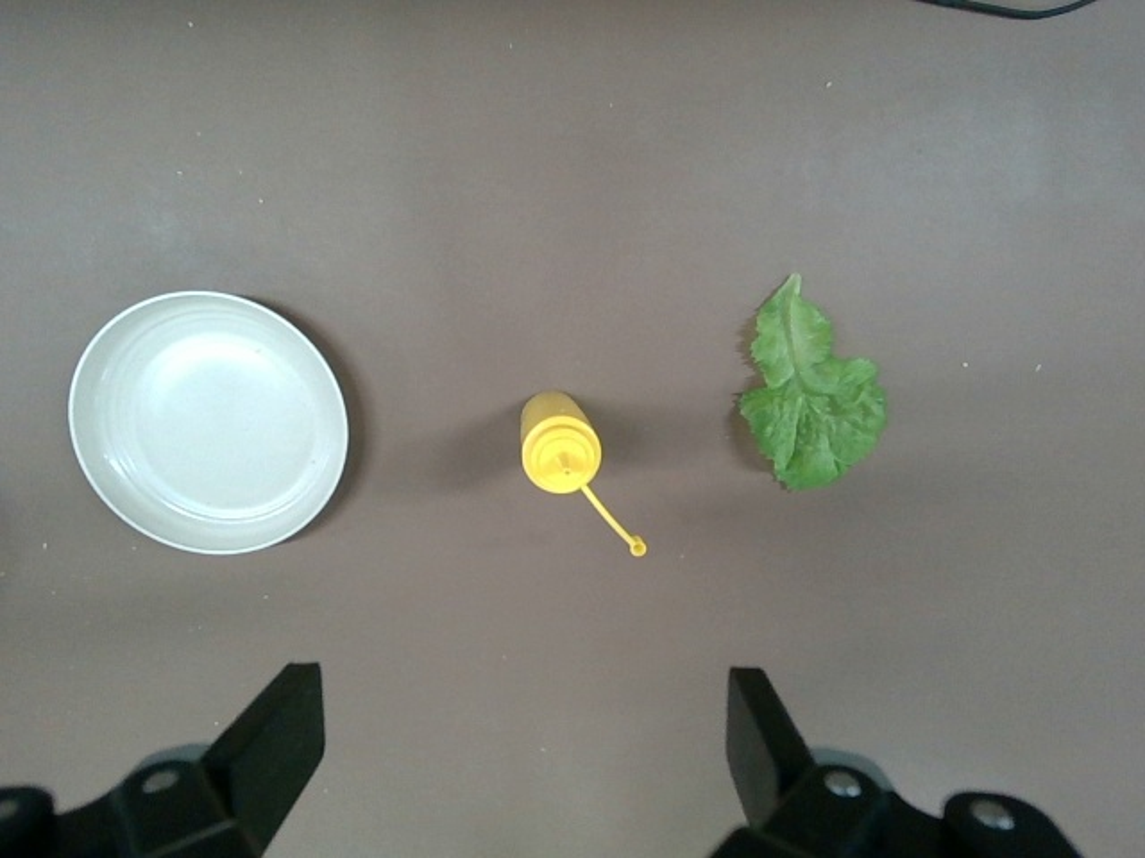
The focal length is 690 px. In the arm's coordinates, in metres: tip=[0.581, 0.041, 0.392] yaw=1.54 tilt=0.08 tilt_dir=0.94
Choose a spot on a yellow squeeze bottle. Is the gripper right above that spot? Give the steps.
Yellow squeeze bottle: pixel (559, 438)
Spot straight below the gripper: (526, 465)
Error right in the image ≈ 0.019 m
Error up in the image ≈ 0.017 m
Image right, in the arm's axes = (cos(yaw), sin(yaw)) = (cos(1.54), sin(1.54)) = (0.031, 1.000)
Image up, in the arm's axes = (-sin(yaw), cos(yaw)) = (-1.000, 0.031)
Move = error right × image right + error up × image up = 0.019 × (0.031, 1.000) + 0.017 × (-1.000, 0.031) = (-0.016, 0.020) m
Target = tip + move = (0.581, 0.041) + (-0.016, 0.020) = (0.565, 0.061) m
Distance to move = √((-0.016)² + 0.020²) = 0.026 m
Lined up (within 0.02 m)? 0.026 ≥ 0.02, so no
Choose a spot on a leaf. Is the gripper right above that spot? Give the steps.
Leaf: pixel (816, 419)
Spot straight below the gripper: (526, 465)
Error right in the image ≈ 0.233 m
Error up in the image ≈ 0.004 m
Image right, in the arm's axes = (cos(yaw), sin(yaw)) = (cos(1.54), sin(1.54)) = (0.031, 1.000)
Image up, in the arm's axes = (-sin(yaw), cos(yaw)) = (-1.000, 0.031)
Move = error right × image right + error up × image up = 0.233 × (0.031, 1.000) + 0.004 × (-1.000, 0.031) = (0.003, 0.233) m
Target = tip + move = (0.581, 0.041) + (0.003, 0.233) = (0.584, 0.274) m
Distance to move = √(0.003² + 0.233²) = 0.233 m
Lined up (within 0.02 m)? 0.233 ≥ 0.02, so no
